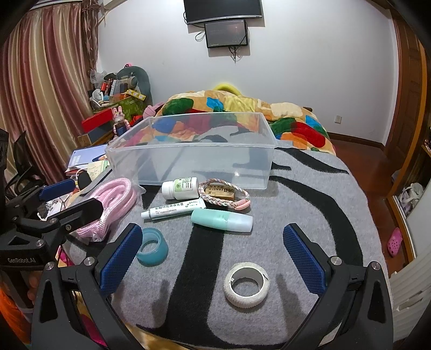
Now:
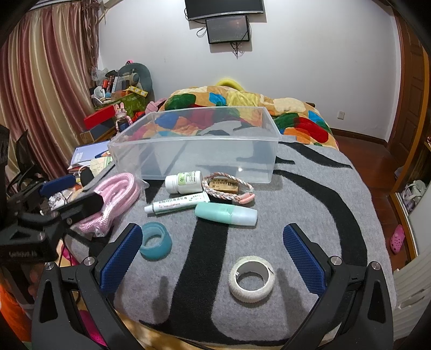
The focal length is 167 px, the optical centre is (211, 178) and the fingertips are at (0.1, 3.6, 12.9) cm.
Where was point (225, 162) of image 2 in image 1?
[221, 168]
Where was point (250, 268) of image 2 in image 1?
[245, 274]
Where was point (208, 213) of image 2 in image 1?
[203, 220]
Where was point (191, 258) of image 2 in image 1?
[187, 264]
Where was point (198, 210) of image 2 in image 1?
[194, 217]
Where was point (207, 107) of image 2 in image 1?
[205, 112]
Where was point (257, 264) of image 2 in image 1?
[252, 270]
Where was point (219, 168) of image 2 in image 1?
[215, 175]
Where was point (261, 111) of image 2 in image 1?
[257, 116]
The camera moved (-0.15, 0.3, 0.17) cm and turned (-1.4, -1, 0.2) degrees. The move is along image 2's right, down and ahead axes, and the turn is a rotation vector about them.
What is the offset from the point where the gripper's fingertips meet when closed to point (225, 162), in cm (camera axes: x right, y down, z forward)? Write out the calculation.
In image 1: (221, 168)
Lens distortion: small
Without the rotation = (221, 168) rotated by (1.4, 1, -0.2) degrees = (224, 164)
Disparity in y = 164 - 162 = 2 px, too small to triangulate
Depth by eye ~ 22.1 cm
Right of the camera = (x - centre x) * depth / focal length = (225 - 211) * 22.1 / 167 = 1.9 cm
Down from the camera = (y - centre y) * depth / focal length = (162 - 178) * 22.1 / 167 = -2.1 cm
Offset = (right, down, depth) - fingertips = (1.9, -2.1, 22.1) - (0.1, 3.6, 12.9) = (1.8, -5.7, 9.2) cm
Between the fingers? no
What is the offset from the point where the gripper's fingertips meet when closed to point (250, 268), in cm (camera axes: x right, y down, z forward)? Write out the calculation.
In image 1: (245, 274)
Lens distortion: too large to triangulate
Depth by eye ~ 13.1 cm
Right of the camera ~ 3.4 cm
Down from the camera ~ 8.0 cm
Offset = (right, down, depth) - fingertips = (3.4, 8.0, 13.1) - (0.1, 3.6, 12.9) = (3.3, 4.4, 0.2) cm
Between the fingers? no
